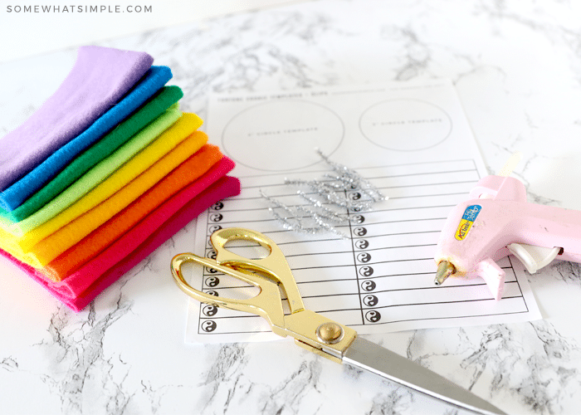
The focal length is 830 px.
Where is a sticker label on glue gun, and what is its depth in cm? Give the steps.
Location: (467, 222)
Edges: (457, 239), (476, 205)
Span in pixels = √((476 − 457)² + (239 − 205)²) = 39 px
Actual span ≈ 2.2 cm
Distance = focal length × actual span ÷ span in pixels = 830 × 2.2 ÷ 39 = 46.8 cm
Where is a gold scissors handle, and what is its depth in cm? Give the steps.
Location: (269, 292)
Edges: (179, 254), (345, 349)
Span in pixels = √((345 − 179)² + (349 − 254)²) = 191 px
Actual span ≈ 10.7 cm
Distance = focal length × actual span ÷ span in pixels = 830 × 10.7 ÷ 191 = 46.5 cm
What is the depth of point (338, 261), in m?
0.502
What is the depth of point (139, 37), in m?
0.713
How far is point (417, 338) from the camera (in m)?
0.465
